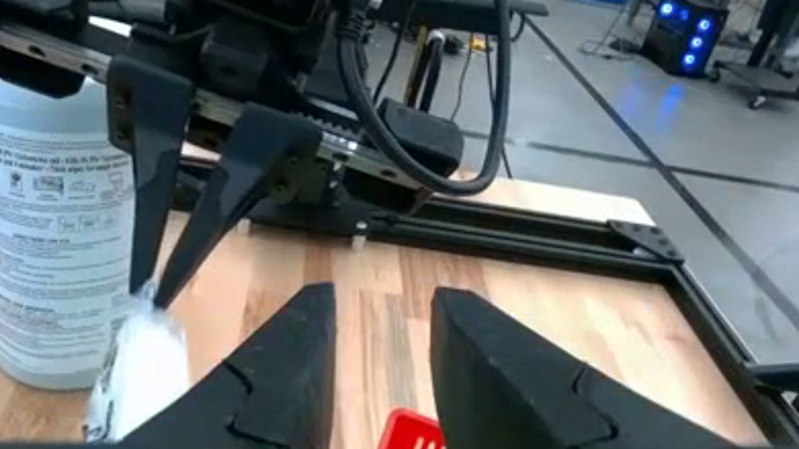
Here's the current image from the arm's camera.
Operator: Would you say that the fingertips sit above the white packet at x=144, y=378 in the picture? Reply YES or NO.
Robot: YES
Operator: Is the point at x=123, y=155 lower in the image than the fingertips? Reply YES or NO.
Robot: NO
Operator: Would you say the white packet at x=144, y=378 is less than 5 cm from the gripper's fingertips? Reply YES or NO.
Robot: NO
